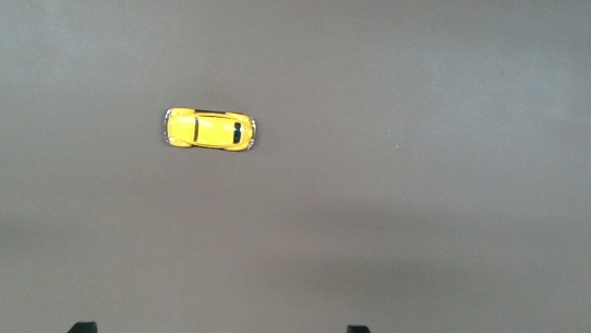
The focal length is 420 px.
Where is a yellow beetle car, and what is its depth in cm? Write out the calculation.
Position in the image: (208, 129)
Opposite edges: (165, 126), (255, 133)
Apparent size = sqrt((255 - 165)**2 + (133 - 126)**2) = 90 px
Real size ~ 11.1 cm
Distance from the camera = focal length * real size / apparent size = 420 * 11.1 / 90 = 51.8 cm
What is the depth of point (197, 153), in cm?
54.3
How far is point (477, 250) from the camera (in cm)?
58.4
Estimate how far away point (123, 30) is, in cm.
51.2
